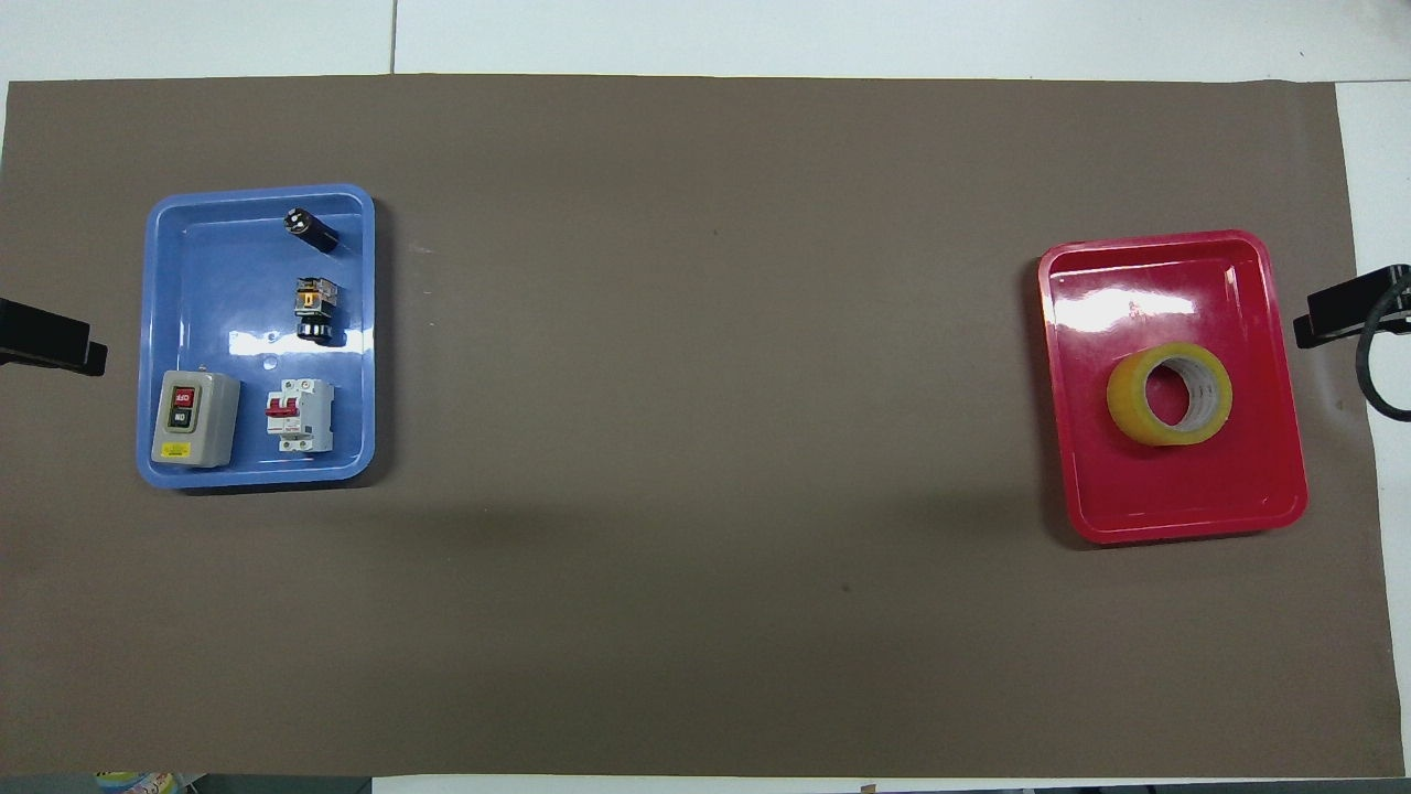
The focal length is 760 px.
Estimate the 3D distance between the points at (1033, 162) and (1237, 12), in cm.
32.4
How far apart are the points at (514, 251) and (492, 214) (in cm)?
5.2
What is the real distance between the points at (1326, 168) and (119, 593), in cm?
145.9
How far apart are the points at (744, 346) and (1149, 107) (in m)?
0.556
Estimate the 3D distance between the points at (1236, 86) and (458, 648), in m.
1.105
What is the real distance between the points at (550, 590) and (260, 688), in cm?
32.5
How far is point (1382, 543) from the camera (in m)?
0.837
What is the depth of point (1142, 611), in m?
0.834
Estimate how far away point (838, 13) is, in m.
0.915
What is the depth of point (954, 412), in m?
0.850
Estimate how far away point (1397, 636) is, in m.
0.820
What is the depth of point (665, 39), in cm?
91.0
